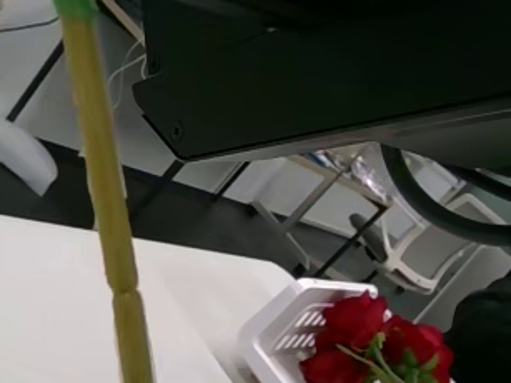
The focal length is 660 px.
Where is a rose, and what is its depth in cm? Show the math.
Position in the image: (360, 320)
Opposite edges: (325, 322), (383, 322)
Size in pixels = 383 - 325 = 58 px
True size ~ 6.8 cm
Depth = focal length * true size / size in pixels = 660 * 6.8 / 58 = 77.4 cm
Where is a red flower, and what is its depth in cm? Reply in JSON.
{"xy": [332, 377], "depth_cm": 75.7}
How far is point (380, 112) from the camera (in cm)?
9.4
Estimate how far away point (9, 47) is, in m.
2.338
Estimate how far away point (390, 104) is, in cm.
9.2
